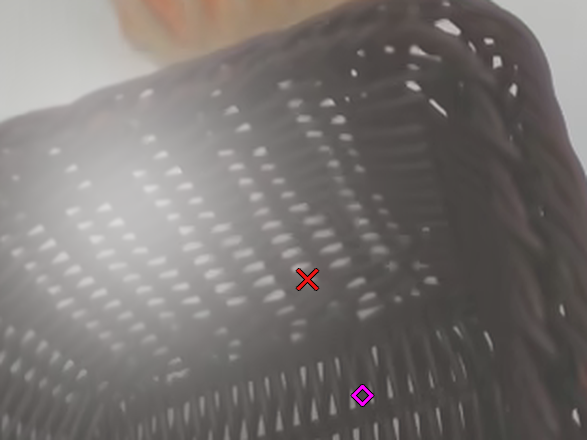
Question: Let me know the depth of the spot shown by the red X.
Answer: about 15.6 inches

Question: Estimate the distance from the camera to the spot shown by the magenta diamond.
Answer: about 15.4 inches

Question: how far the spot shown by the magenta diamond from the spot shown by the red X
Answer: about 1.7 inches

